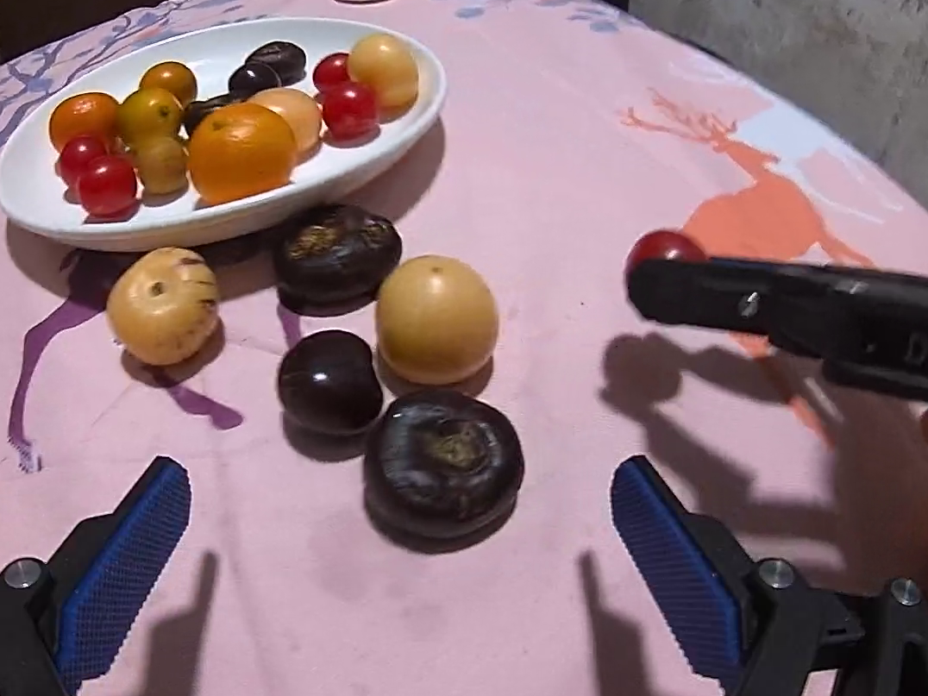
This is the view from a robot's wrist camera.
In the camera image, which way does the gripper travel when it goes straight from the tomato at column 664, row 247 over to the round yellow fruit at column 435, row 319: right or left? -> left
If a wiper moved leftward across the whole photo, which would it pass later, the dark wrinkly fruit at column 444, row 463 or the tomato at column 664, row 247? -> the dark wrinkly fruit
